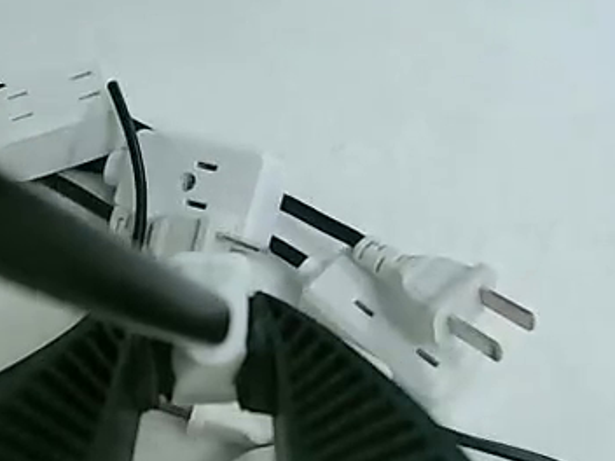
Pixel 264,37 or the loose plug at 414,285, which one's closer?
the loose plug at 414,285
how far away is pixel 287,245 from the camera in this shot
25.4 cm
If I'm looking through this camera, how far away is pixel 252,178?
24.1 cm
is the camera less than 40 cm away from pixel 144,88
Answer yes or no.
yes
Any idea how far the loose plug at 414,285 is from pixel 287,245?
4.9 cm
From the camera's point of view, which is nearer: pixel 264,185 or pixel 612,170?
pixel 264,185
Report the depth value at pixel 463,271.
22.1 cm
